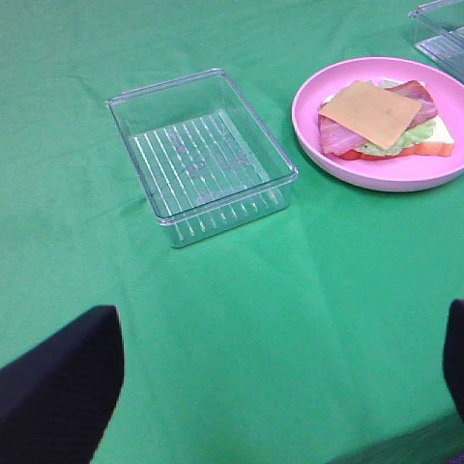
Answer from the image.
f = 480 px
**tool tip to the plate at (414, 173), distance please
[inches] Tell me briefly.**
Looks like 16.0 inches.

**How far left or right of the fingertips is the cheese at (377, 113) in inches? Tell me briefly.**
Estimate: 4.3 inches to the right.

**Forward distance along the tool axis, fingertips to the cheese at (377, 113) in inches? Tell me briefly.**
Approximately 16.5 inches.

